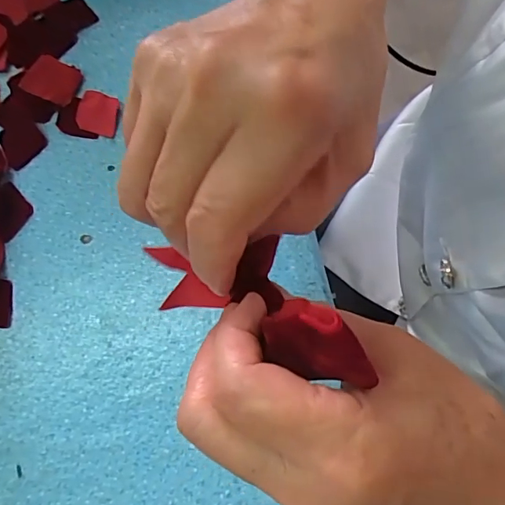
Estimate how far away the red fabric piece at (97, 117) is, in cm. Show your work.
Endpoints: (77, 106), (118, 119)
True size ≈ 3.4 cm
Size in the image = sqrt((118 - 77)^2 + (119 - 106)^2) = 43 px
Focal length ≈ 470 px
Depth = focal length * true size / size in the image = 470 * 3.4 / 43 = 37.2 cm
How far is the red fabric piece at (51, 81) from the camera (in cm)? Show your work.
Endpoints: (26, 69), (76, 93)
True size ≈ 4.4 cm
Size in the image = sqrt((76 - 26)^2 + (93 - 69)^2) = 55 px
Depth = focal length * true size / size in the image = 470 * 4.4 / 55 = 37.6 cm
